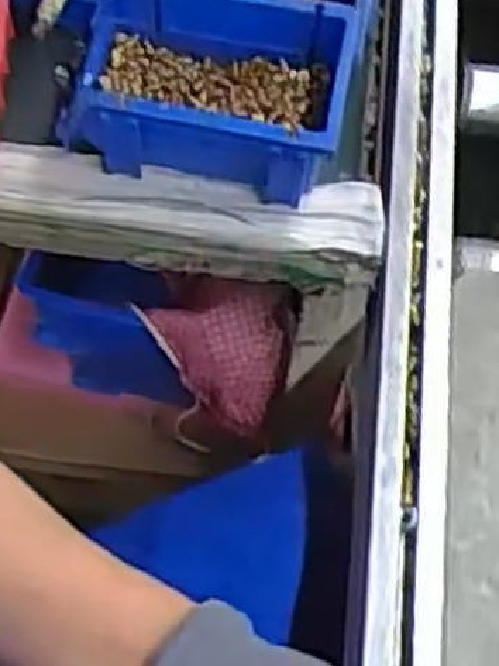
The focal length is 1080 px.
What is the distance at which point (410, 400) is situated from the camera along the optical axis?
625 mm

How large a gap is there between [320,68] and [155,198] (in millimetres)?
125

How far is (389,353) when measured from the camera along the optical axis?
0.623 m

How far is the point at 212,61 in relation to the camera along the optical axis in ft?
2.136

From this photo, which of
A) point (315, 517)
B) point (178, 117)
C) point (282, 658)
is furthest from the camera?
point (315, 517)

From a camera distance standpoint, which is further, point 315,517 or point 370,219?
point 315,517

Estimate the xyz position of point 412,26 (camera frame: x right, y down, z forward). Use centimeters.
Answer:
(11.7, -22.1, 76.7)

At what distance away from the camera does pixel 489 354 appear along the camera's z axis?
25.02 inches

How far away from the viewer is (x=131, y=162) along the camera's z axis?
0.640 meters

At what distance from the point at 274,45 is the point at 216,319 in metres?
0.204

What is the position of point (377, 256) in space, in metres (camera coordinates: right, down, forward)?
(0.073, -0.044, 0.620)

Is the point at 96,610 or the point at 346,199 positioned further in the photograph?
the point at 346,199

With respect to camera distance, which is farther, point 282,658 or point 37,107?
point 37,107

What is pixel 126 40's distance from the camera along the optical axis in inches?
25.45

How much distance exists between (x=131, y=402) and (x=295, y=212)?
1.269 ft

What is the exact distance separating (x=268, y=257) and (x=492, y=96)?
0.231 m

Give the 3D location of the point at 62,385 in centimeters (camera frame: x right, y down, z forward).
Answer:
(-16.4, 4.6, 94.2)

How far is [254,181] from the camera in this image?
25.08 inches

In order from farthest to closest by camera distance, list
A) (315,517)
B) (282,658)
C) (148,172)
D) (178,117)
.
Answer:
(315,517), (148,172), (178,117), (282,658)

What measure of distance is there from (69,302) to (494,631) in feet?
1.281

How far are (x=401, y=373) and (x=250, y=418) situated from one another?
216mm

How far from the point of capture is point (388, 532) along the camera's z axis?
0.577 m

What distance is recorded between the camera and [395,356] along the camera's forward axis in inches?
24.54
